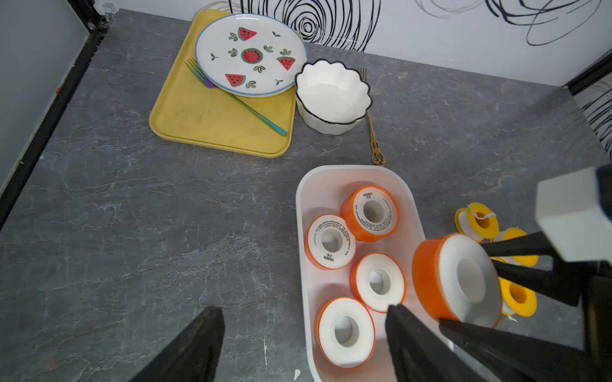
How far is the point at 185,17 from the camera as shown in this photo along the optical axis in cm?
44.9

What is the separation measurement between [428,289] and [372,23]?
1.728ft

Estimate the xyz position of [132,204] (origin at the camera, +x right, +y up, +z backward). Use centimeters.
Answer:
(-23.8, -1.6, -29.6)

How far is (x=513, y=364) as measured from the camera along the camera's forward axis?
129 mm

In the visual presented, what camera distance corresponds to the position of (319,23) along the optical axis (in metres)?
0.476

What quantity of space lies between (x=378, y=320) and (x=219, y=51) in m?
0.507

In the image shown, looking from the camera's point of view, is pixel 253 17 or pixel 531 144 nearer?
pixel 253 17

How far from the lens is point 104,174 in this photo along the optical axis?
0.304 m

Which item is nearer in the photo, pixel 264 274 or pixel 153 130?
pixel 264 274

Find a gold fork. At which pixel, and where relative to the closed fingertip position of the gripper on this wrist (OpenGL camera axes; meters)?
(374,139), offset (0.133, 0.144, -0.309)

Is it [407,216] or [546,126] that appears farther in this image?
[546,126]

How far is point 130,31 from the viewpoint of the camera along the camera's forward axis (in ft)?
1.338

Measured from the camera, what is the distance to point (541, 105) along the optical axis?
538 mm

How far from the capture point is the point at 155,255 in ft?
0.911

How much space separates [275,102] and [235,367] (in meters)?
0.377

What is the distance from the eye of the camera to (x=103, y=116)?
13.24 inches

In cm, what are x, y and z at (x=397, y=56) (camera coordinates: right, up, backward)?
(23.4, 31.8, -53.3)

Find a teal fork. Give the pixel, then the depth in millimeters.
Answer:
[251, 109], 378 millimeters

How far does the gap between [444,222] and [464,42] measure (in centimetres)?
43.2
